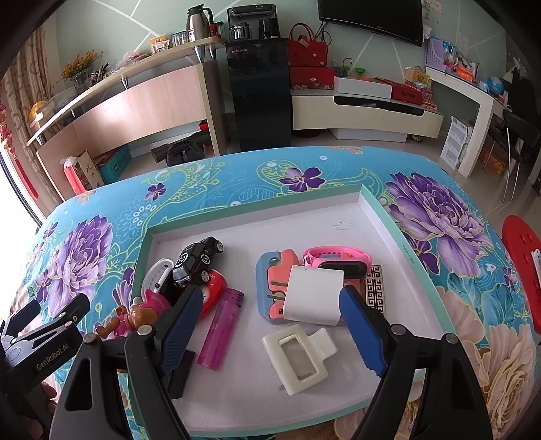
Which has the lower depth value, the point at (165, 275) or the point at (305, 143)?

From the camera's viewpoint, the closer of the point at (165, 275) and the point at (305, 143) is the point at (165, 275).

From the camera, how far is the point at (164, 122) in centimeters?

The camera sees the point at (164, 122) at a depth of 113.7 cm.

Measure how far the point at (164, 122) and the point at (401, 259) are from each other. Report lengths in centimeters.

The segment joining the point at (164, 122) and the point at (401, 259) has a length of 150.1 cm.

Depth of the point at (401, 259) from the viewer in centimeters?

From the lens, the point at (401, 259) is about 19.8 cm away.

Pick the farther one: the point at (179, 319) or the point at (286, 227).

Measured from the camera, the farther of the point at (179, 319) and the point at (286, 227) is the point at (286, 227).

Checking: how far is the point at (163, 122) from my camera right now in centimeters?

The point at (163, 122) appears at a camera distance of 113.7 cm.

how far the point at (179, 319) from the point at (163, 122)
Report lengths in centimeters.

The straight-line distance between the point at (179, 319) and the point at (163, 122) is 149.0 cm.

Straight-line distance, the point at (286, 227) to the point at (305, 143) in centimeters?

Measured point to point, the point at (286, 227) and the point at (305, 143) are 120.4 cm apart.

